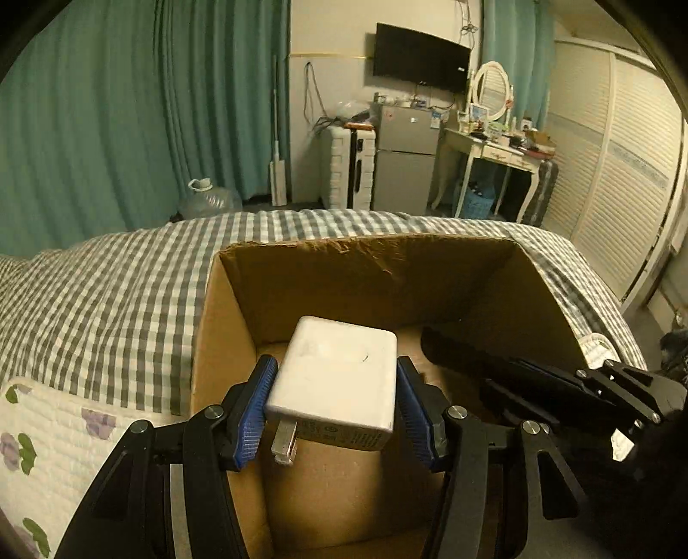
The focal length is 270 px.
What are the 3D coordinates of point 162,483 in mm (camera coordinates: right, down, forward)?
(-51, 56, 51)

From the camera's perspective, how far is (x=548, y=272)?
12.00 inches

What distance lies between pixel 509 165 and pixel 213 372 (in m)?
2.04

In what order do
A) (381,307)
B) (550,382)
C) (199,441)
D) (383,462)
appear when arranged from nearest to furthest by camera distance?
1. (199,441)
2. (550,382)
3. (383,462)
4. (381,307)

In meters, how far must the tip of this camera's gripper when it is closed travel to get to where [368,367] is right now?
0.03

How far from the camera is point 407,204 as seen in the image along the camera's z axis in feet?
5.51

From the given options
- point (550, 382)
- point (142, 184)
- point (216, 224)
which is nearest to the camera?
point (550, 382)

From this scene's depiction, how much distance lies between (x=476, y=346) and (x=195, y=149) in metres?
2.10

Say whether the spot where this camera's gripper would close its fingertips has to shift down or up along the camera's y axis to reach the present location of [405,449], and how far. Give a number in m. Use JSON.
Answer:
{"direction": "down", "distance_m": 0.082}

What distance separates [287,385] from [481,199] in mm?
1950

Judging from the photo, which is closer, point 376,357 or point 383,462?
point 376,357

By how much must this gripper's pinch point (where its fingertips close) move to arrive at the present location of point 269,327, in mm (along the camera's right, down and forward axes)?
(-48, -10, 63)

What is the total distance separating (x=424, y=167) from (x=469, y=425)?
176.1cm

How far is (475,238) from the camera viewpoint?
6.43 inches

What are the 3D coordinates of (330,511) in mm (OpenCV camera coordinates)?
(-2, 147, 134)

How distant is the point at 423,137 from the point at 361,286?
1.61 m

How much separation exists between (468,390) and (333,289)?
0.469 feet

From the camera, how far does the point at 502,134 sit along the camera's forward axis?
1396 millimetres

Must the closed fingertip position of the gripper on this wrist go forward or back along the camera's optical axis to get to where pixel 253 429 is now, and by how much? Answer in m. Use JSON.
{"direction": "back", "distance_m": 0.050}

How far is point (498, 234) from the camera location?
1.236 feet

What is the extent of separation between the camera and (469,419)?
7.0 centimetres

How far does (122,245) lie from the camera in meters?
0.30

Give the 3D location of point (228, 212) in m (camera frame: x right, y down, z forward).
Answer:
(-0.570, -0.441, 1.308)

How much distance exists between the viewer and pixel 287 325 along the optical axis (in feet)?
0.65

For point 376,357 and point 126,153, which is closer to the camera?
point 376,357

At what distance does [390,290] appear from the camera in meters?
0.19

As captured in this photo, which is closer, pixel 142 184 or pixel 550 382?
pixel 550 382
